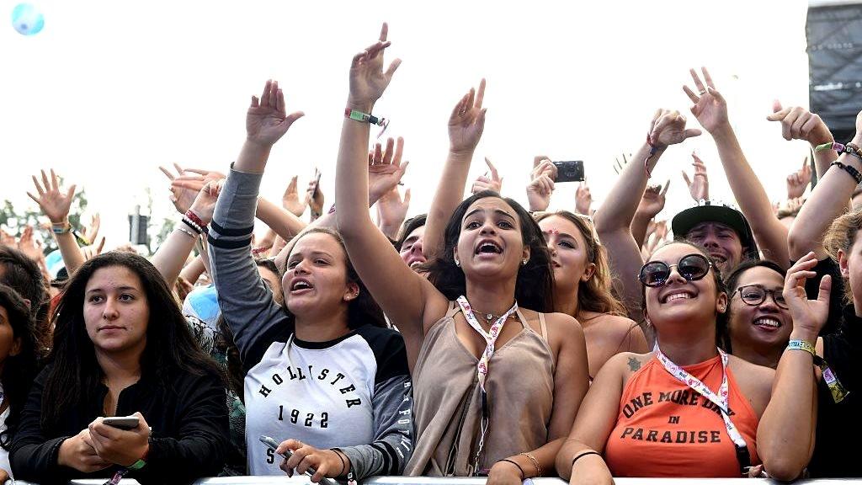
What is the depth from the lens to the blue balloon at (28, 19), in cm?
690.6
